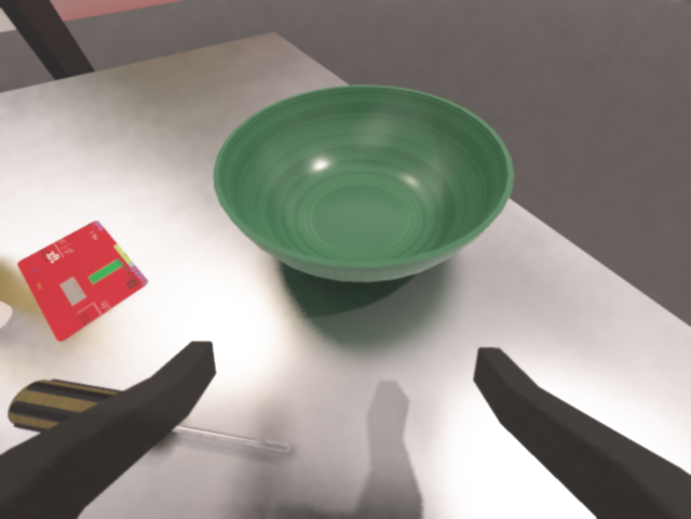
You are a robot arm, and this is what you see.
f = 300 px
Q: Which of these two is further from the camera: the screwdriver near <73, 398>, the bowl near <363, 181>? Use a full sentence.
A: Of the screwdriver near <73, 398> and the bowl near <363, 181>, the more remote from the camera is the bowl.
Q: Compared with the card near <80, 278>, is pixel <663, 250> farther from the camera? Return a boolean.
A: true
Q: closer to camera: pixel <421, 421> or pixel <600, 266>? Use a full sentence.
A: Of pixel <421, 421> and pixel <600, 266>, the shallower in depth is pixel <421, 421>.
